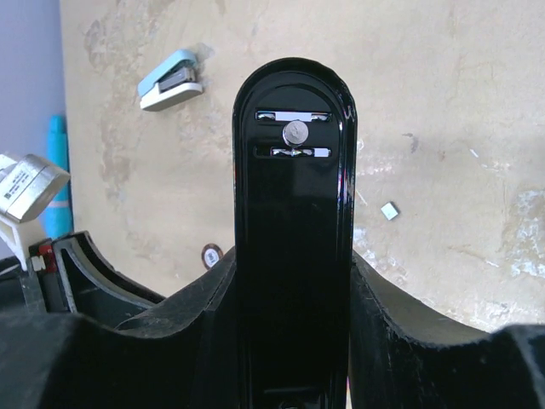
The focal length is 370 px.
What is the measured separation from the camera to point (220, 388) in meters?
0.087

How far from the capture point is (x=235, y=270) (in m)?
0.114

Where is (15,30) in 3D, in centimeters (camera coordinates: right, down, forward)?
(-45.2, -30.7, 68.3)

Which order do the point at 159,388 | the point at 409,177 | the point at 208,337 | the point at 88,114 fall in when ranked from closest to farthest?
the point at 159,388
the point at 208,337
the point at 409,177
the point at 88,114

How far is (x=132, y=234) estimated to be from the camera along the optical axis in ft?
2.031

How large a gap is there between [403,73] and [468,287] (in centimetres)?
21.0

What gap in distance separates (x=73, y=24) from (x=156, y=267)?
1.459ft

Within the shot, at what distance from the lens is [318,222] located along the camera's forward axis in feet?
0.372

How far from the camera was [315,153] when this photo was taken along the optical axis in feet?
0.364

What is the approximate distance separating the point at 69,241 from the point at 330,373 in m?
0.218

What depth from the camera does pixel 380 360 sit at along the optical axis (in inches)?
2.89

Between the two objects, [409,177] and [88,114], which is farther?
[88,114]

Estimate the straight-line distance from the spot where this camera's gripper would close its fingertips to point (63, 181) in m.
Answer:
0.209

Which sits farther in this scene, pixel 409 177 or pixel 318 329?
pixel 409 177

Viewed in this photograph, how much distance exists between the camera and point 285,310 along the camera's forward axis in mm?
115

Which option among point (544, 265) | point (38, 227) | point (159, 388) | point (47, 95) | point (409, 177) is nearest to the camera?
point (159, 388)

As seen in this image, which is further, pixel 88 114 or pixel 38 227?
pixel 88 114

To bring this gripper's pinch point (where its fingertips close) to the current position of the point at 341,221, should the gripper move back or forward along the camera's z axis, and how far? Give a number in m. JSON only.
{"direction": "back", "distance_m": 0.034}

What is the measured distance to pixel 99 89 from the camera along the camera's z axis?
0.634 meters

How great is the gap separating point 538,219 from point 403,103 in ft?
0.512

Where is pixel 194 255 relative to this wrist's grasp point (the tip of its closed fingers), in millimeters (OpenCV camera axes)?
(-119, 44, 388)

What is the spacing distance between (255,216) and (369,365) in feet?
0.171

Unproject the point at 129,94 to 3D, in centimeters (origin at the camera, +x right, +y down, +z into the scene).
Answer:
(-22.1, -17.1, 59.0)

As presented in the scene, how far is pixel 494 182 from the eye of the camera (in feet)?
1.010

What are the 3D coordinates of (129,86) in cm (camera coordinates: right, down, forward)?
(-22.1, -18.2, 58.8)

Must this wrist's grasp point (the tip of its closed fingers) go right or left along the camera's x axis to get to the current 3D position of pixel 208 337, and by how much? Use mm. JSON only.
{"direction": "left", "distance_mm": 22}

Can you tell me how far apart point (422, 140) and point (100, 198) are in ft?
1.797
